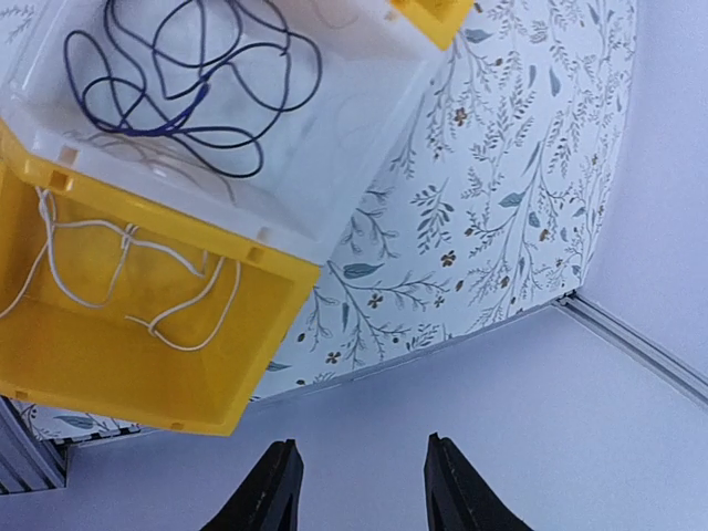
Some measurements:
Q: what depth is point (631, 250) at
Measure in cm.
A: I'd say 46.3 centimeters.
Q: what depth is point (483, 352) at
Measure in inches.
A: The camera is 18.3 inches from point (483, 352).
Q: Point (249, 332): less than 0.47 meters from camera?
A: yes
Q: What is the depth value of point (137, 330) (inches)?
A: I'd estimate 8.7 inches.
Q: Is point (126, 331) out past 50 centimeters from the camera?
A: no
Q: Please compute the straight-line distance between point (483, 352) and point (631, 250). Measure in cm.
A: Just about 28.1 centimeters.
